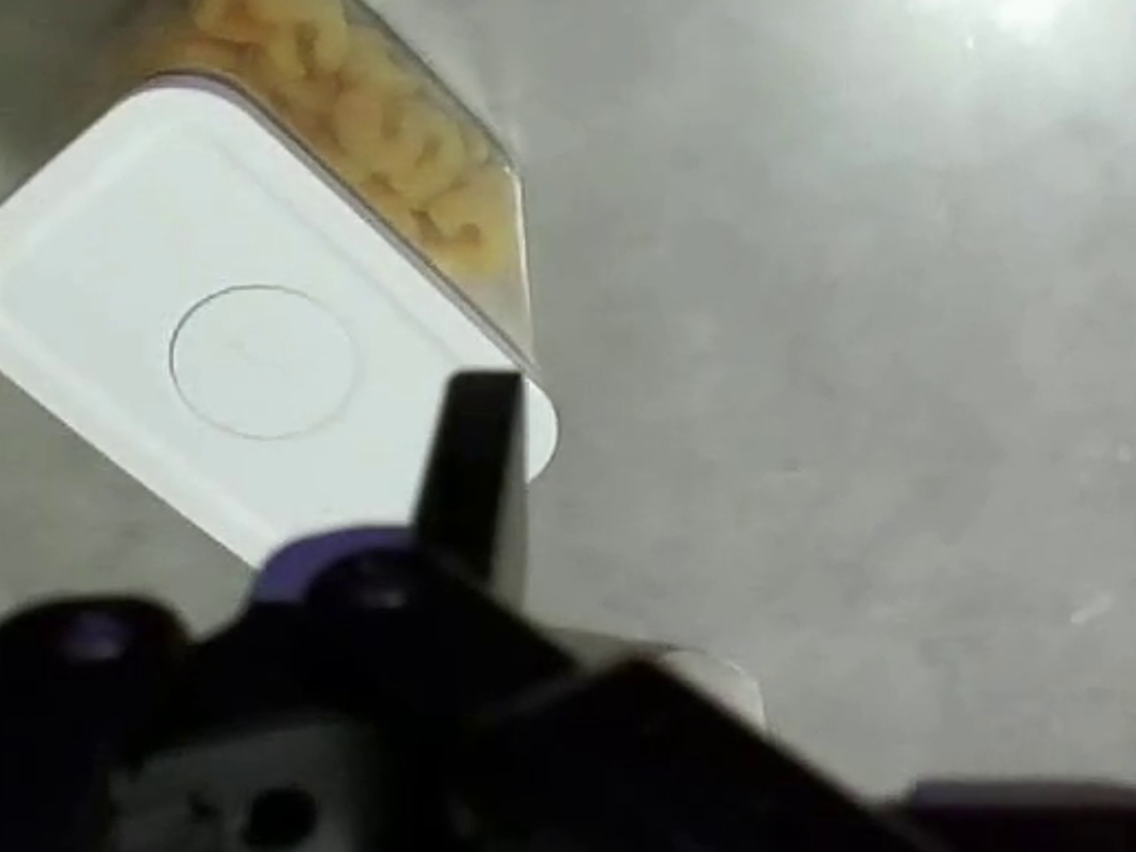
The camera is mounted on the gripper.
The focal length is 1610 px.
Q1. What's the 3D distance the round button at 264,354 to the lid at 176,282?
A1. Roughly 0.032 m.

Q2. Does the round button at 264,354 stretch wider than 0.031 m? True or false?
A2. true

